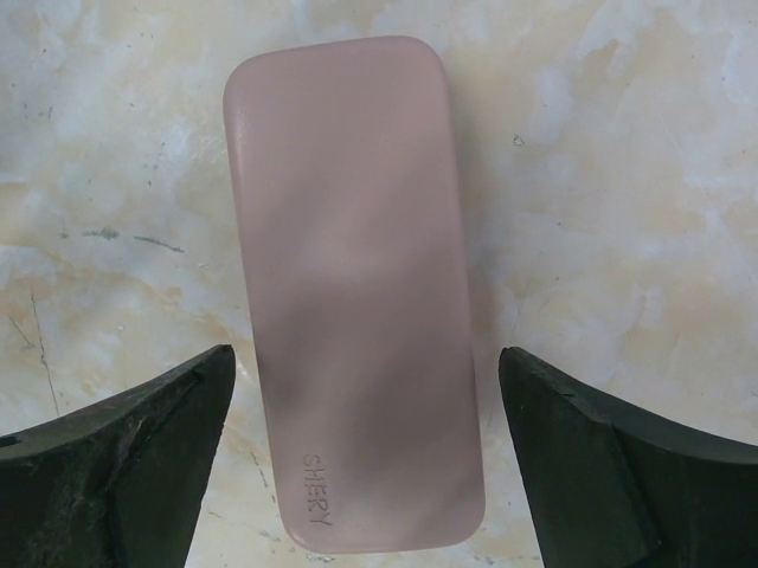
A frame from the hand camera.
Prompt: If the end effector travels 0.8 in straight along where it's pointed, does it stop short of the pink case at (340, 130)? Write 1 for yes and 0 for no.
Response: 1

